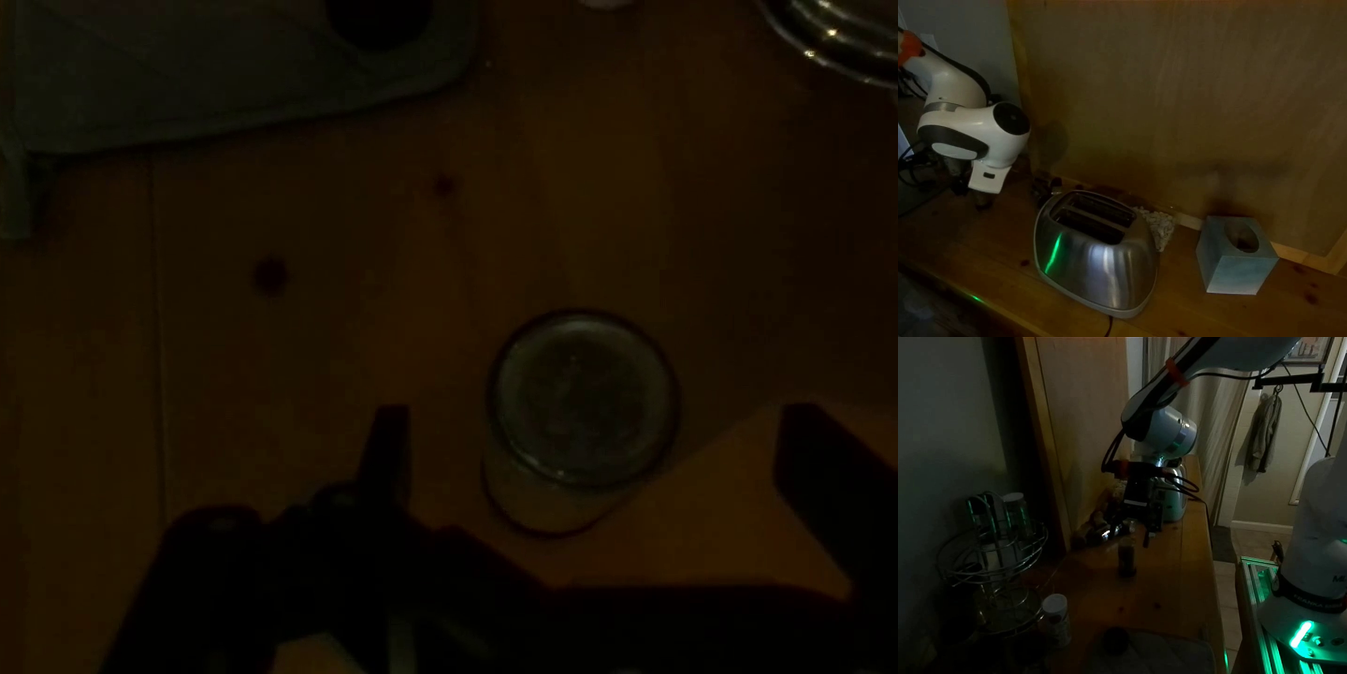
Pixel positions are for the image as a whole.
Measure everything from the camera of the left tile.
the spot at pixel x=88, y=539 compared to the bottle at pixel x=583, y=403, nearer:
bottle at pixel x=583, y=403
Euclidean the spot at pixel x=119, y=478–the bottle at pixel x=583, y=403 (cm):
17.0
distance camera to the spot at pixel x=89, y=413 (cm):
24.3
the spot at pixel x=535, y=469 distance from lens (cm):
14.1
